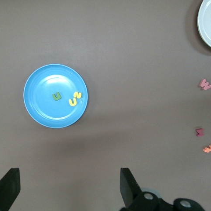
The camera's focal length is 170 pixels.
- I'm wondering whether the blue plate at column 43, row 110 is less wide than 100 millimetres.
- No
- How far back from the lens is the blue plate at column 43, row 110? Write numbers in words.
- Five hundred forty-six millimetres
